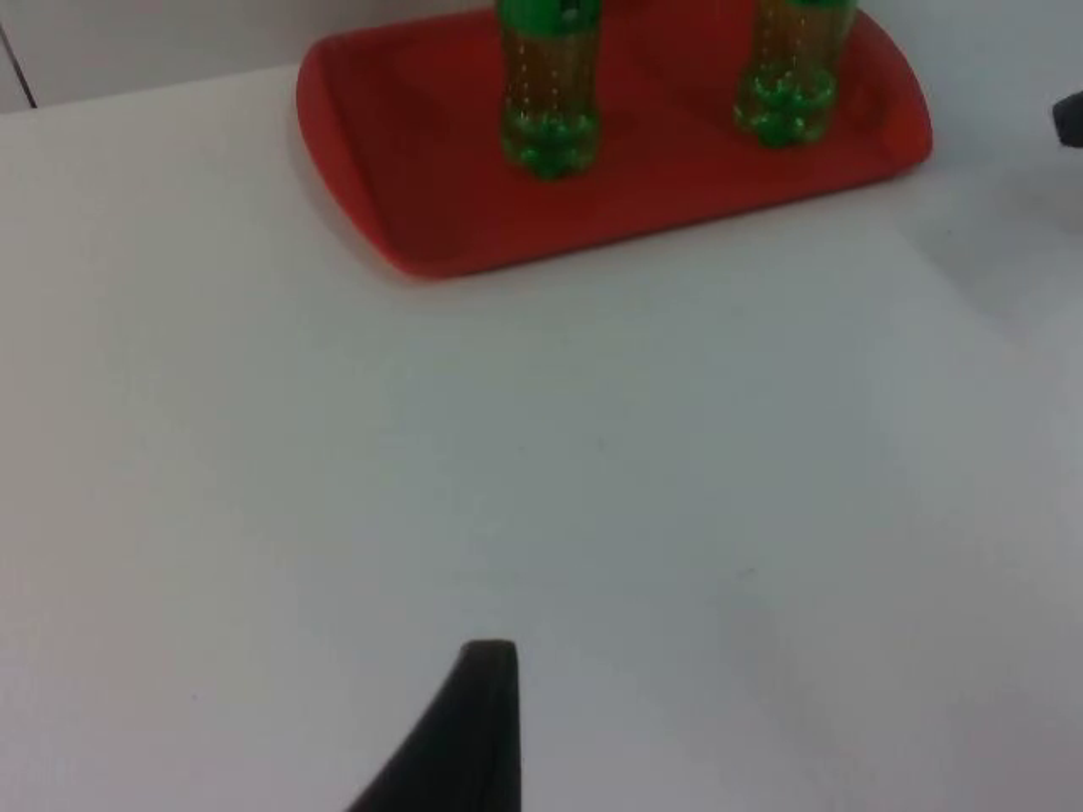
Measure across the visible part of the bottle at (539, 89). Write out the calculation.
Actual size ≈ 5.2 cm
Edges: (505, 89), (594, 89)
Size in the image = 594 - 505 = 89 px
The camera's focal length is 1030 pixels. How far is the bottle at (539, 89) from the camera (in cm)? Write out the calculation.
Depth = focal length × actual size / size in the image = 1030 × 5.2 / 89 = 60.2 cm
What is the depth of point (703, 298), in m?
0.577
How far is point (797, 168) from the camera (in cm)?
64.6
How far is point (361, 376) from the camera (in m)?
0.536
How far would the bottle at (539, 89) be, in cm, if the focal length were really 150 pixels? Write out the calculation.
Depth = focal length × actual size / size in the image = 150 × 5.2 / 89 = 8.8 cm
